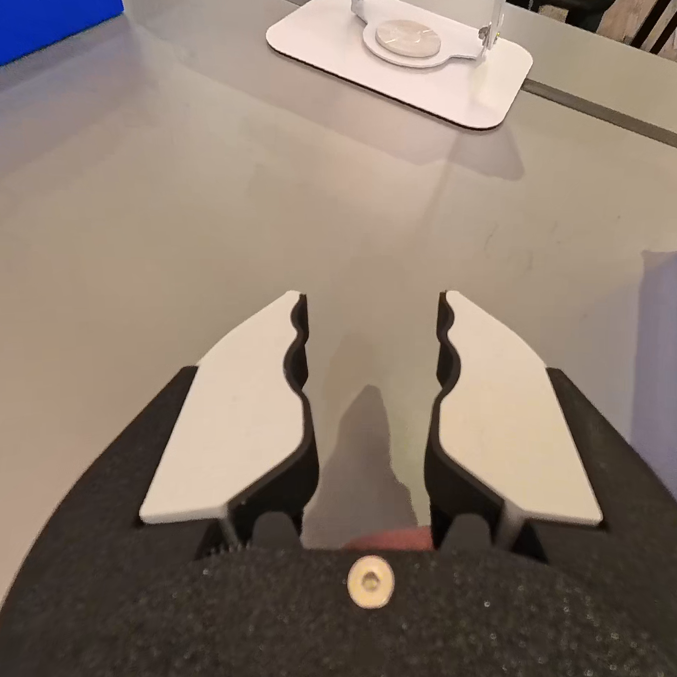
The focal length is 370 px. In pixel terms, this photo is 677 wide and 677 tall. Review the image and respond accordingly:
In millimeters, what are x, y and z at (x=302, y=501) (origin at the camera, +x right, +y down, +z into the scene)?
(-6, 32, 79)

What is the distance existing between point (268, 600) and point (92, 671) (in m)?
0.019

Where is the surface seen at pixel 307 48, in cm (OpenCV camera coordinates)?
(-2.5, -25.9, 32.5)

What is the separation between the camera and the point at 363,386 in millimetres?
189

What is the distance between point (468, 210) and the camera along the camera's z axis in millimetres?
249

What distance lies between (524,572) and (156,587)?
5.1cm

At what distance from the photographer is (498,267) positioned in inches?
8.92

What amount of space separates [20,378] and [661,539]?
0.763ft

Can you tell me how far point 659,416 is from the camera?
0.185m

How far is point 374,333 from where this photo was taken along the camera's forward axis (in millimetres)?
203

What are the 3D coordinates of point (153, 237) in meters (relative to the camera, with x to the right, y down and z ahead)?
(-0.105, -0.060, 0.226)

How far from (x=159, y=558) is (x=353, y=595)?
30 mm

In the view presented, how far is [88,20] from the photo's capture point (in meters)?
0.316

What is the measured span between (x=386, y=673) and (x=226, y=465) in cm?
4.1

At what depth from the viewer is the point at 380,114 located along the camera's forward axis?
294mm

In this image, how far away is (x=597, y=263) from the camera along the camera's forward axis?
0.232 meters

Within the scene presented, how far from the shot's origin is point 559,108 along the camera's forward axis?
0.314m

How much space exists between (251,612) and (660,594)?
55 millimetres
